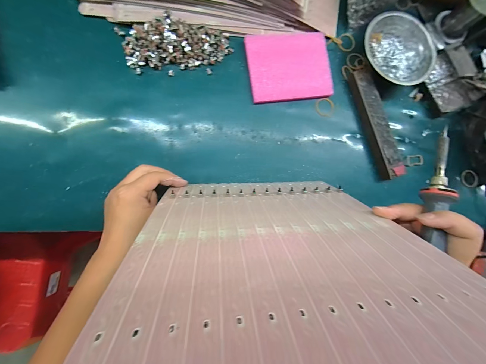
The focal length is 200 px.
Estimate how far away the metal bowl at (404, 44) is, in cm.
36.2
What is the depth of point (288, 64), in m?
0.341
